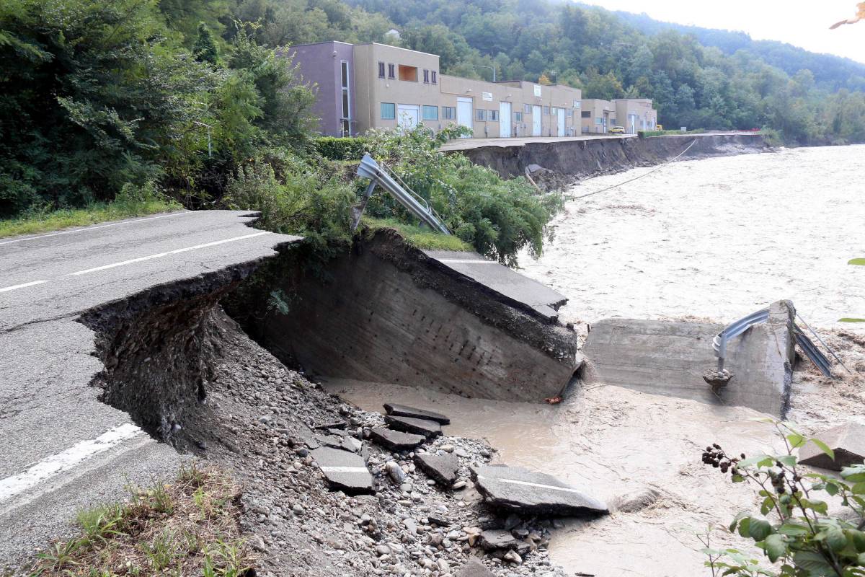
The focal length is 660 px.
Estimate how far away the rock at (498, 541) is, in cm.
665.2
